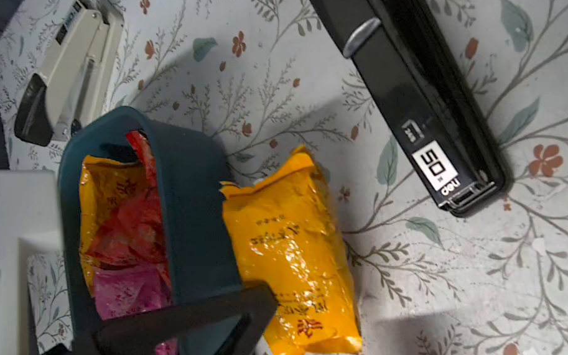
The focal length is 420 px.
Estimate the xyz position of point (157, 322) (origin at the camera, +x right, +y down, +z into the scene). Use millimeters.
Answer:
(-54, 61, 199)

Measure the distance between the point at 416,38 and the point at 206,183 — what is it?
0.180m

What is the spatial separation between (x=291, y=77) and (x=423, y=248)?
6.14 inches

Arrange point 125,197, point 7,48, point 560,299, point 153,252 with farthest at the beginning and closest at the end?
point 7,48 > point 125,197 > point 153,252 > point 560,299

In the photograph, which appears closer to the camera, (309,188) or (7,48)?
(309,188)

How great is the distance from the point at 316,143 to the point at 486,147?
0.127 meters

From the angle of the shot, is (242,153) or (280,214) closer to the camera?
(280,214)

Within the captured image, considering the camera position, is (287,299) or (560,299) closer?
(560,299)

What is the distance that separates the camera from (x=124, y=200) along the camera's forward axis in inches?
14.43

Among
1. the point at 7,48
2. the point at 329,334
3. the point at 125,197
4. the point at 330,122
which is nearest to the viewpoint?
the point at 329,334

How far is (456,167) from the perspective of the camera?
0.185 meters

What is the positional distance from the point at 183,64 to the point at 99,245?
163mm

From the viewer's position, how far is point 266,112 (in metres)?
0.341

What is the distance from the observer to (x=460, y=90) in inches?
8.54

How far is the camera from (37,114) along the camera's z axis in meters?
0.491

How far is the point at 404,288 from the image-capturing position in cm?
24.0

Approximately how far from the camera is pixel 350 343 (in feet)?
0.748

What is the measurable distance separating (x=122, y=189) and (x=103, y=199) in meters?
0.016

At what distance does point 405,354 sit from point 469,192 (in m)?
0.108

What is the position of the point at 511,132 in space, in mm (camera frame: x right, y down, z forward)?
(117, -23, 199)

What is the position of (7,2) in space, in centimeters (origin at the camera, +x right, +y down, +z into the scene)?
(-37.0, -22.1, 73.8)

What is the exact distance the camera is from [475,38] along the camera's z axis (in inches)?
8.60

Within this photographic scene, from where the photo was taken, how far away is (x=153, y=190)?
346 mm
